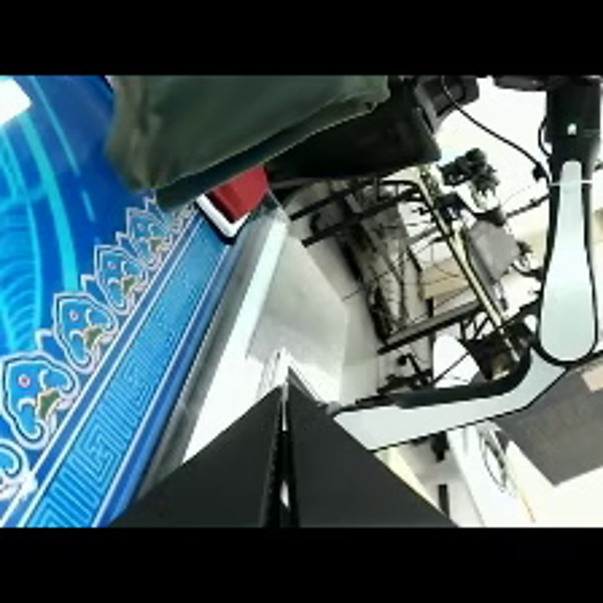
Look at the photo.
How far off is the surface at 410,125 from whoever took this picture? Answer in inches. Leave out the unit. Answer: 65.6
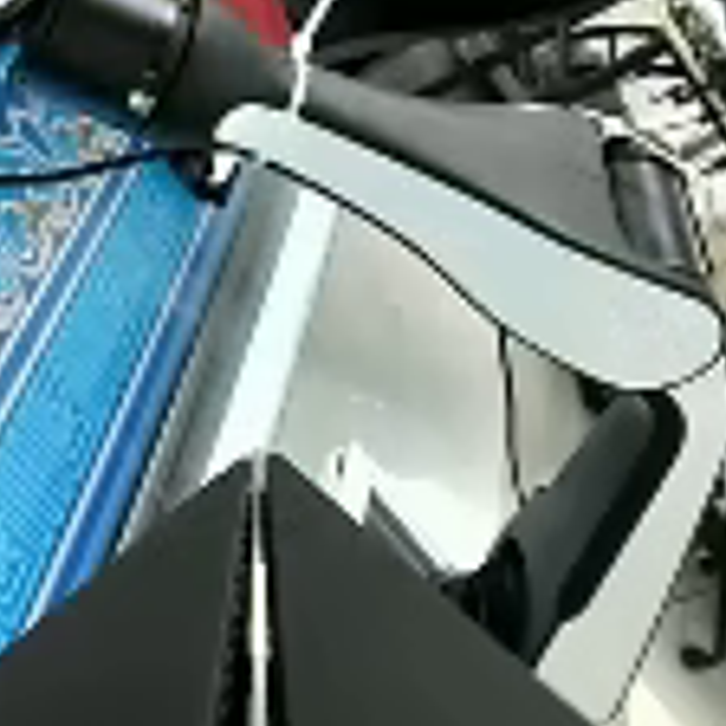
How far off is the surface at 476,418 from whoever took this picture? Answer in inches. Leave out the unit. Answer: 49.0
